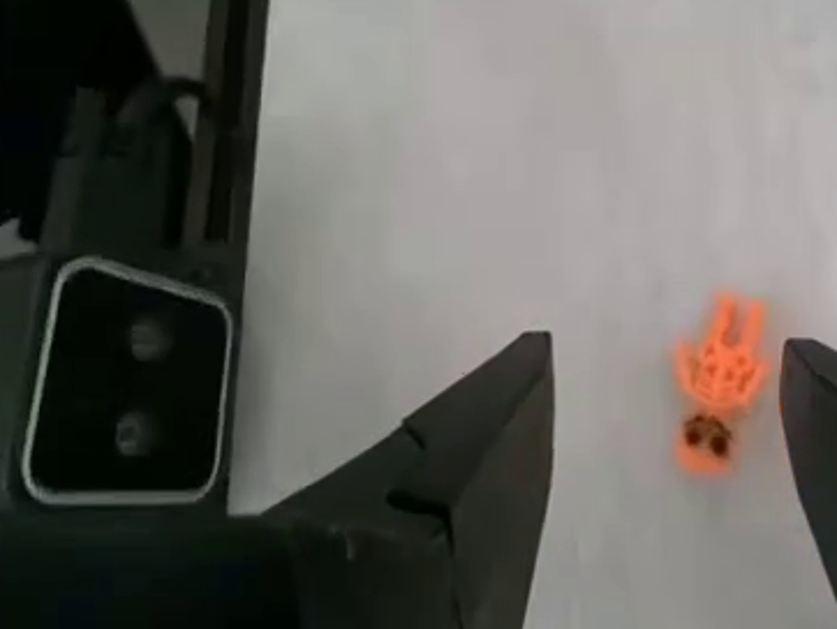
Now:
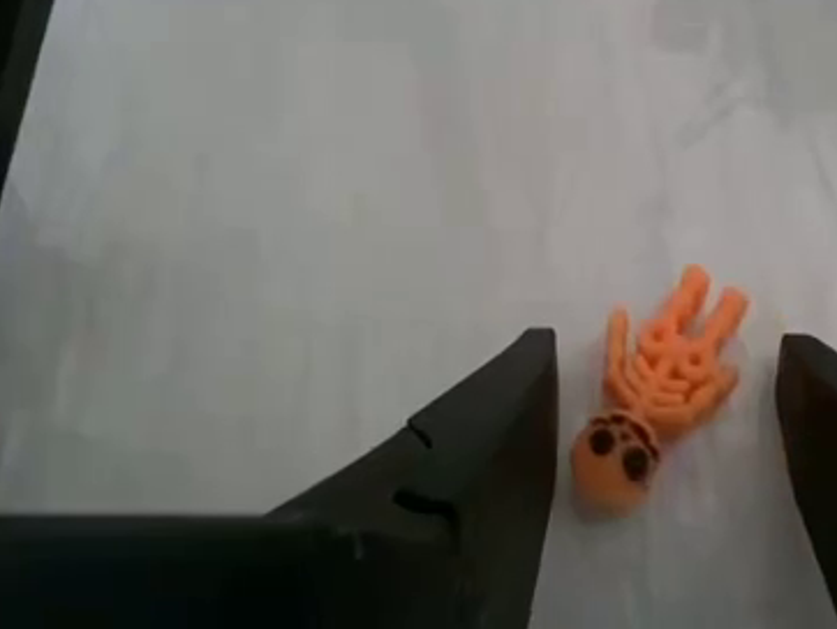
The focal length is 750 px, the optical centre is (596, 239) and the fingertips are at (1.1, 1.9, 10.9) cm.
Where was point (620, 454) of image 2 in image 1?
[708, 444]
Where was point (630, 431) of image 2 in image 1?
[711, 426]
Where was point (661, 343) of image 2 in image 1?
[712, 352]
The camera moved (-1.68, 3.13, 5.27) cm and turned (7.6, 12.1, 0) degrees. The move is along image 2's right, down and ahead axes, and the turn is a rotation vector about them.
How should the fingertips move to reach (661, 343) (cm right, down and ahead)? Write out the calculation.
In image 1: (712, 352)
Lens distortion: small
Corrected for the turn = (712, 352) rotated by (-7.6, -12.1, 0) degrees = (553, 455)
Shift in y = 455 - 343 = 112 px
Pixels from centre = 455 - 239 = 216 px
Depth = (focal length * move down - pixels from centre * move ahead) / shift = (750 * 3.13 - 216 * 5.27) / 112 = (2347.5 - 1138.32) / 112 = 1209.18 / 112 = 10.8 cm
Right of the camera = (x - centre x) * depth / focal length = (661 - 596) * 10.8 / 750 = 0.9 cm
Down from the camera = (y - centre y) * depth / focal length = (343 - 239) * 10.8 / 750 = 1.5 cm
From the fingertips = (right, down, depth) - fingertips = (0.9, 1.5, 10.8) - (1.1, 1.9, 10.9) = (-0.2, -0.4, -0.1) cm
Is that point where the fingertips would close? yes
